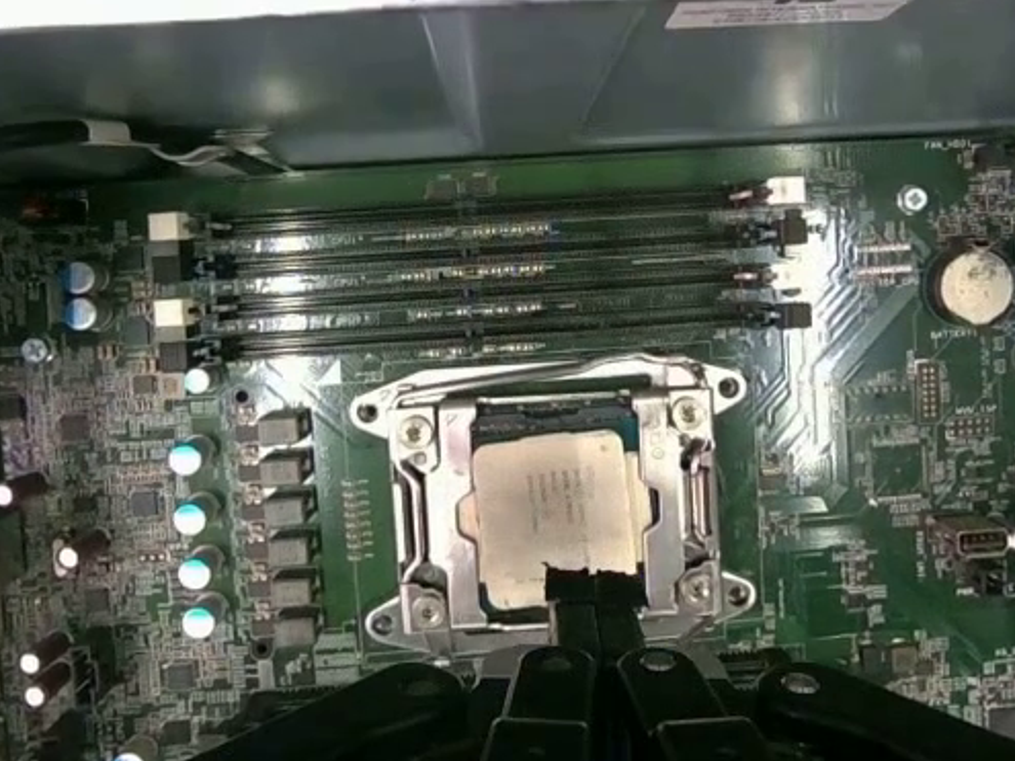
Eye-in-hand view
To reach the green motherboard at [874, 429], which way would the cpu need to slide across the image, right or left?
Right
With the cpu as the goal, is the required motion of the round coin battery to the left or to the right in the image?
Left
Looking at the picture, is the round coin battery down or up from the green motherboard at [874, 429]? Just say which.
Up
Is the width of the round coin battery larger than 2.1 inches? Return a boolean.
False
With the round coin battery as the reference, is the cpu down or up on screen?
Down
